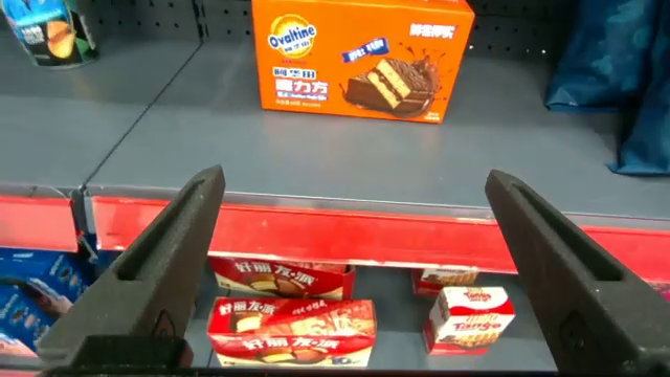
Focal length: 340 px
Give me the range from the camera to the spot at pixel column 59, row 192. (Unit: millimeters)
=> 250 mm
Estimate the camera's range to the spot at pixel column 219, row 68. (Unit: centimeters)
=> 40.8 cm
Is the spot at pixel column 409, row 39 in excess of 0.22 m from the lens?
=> Yes
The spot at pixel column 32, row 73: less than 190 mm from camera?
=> No
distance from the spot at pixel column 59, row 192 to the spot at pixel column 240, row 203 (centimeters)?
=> 13.1 cm
